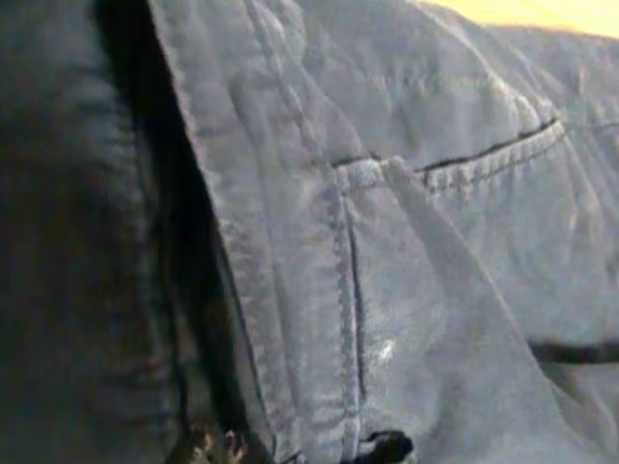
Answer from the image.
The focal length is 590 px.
Hey, which is nearer the camera, the wide navy-blue denim shorts at [399, 268] or the surface at [248, 255]?
Answer: surface at [248, 255]
Based on this photo, what's the distance between the wide navy-blue denim shorts at [399, 268] and the surface at [82, 262] in centimetres? Number only.
Answer: 6.6
What's the distance from my viewpoint to the surface at [246, 53] in centimetres? Number only.
Answer: 10.8
Find the distance between the surface at [82, 262] and the camera. Measure in centimetres. Number only.
Answer: 11.8
ok so the surface at [437, 39] and the surface at [104, 253], which one is further away from the camera in this shot
Answer: surface at [437, 39]
